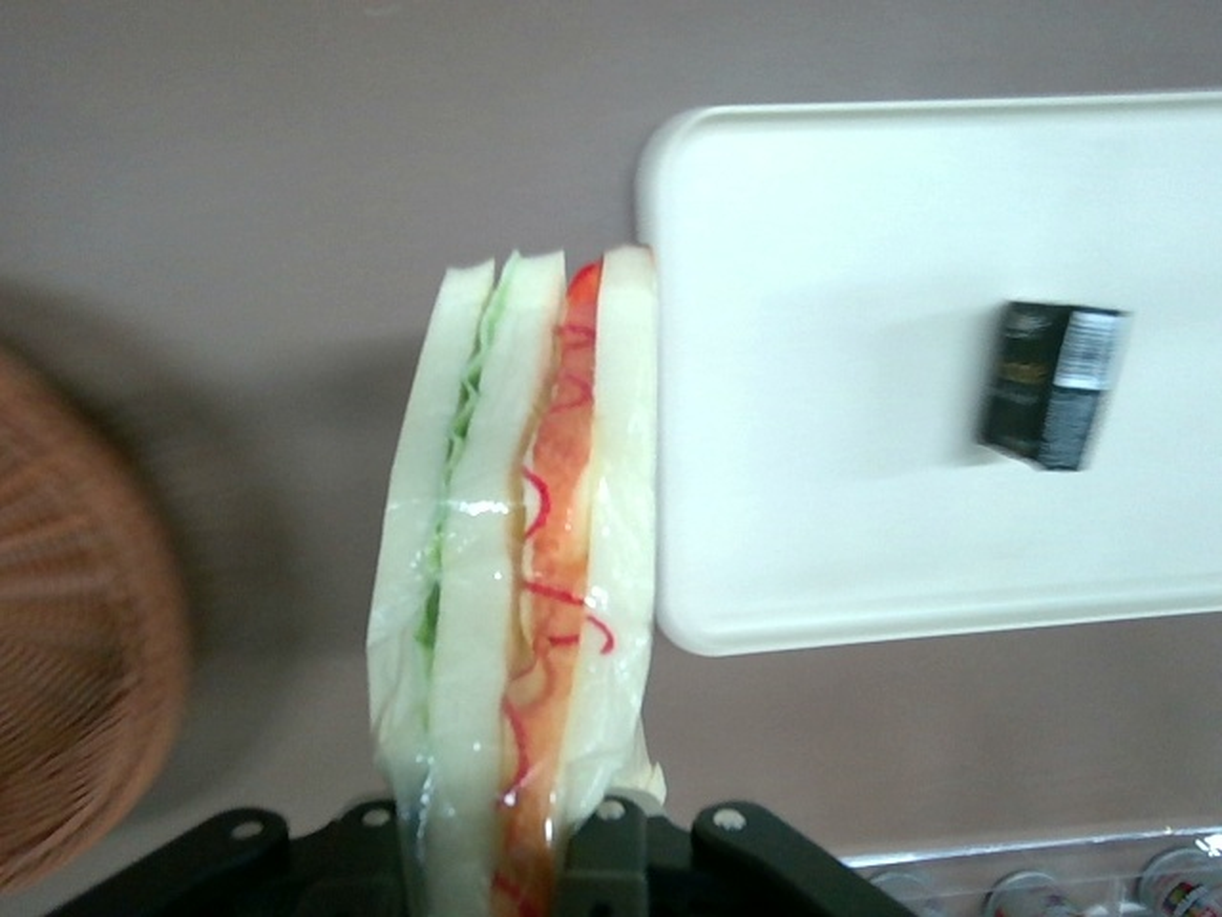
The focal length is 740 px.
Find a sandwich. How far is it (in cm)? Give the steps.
Location: (510, 616)
Edges: (374, 584), (651, 580)
Apparent size = sqrt((651 - 374)^2 + (584 - 580)^2) = 277 px
True size ≈ 4.6 cm
Depth = focal length * true size / apparent size = 740 * 4.6 / 277 = 12.3 cm
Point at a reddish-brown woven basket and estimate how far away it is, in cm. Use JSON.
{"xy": [90, 583], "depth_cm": 35.0}
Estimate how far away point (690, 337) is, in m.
0.35
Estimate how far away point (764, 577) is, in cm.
38.8
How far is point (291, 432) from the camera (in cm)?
35.2
